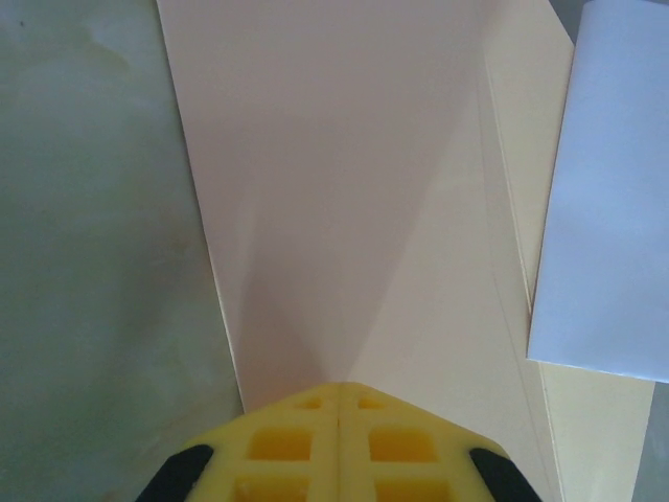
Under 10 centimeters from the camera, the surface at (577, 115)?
no
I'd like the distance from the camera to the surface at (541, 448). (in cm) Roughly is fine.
15 centimeters.
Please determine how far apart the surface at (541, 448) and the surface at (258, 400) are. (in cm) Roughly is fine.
It comes to 12 centimeters.
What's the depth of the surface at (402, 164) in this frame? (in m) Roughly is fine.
The camera is 0.12 meters from the surface at (402, 164).
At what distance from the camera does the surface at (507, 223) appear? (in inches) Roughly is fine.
Somewhere near 6 inches.
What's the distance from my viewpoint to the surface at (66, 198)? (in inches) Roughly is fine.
About 3 inches from the camera.
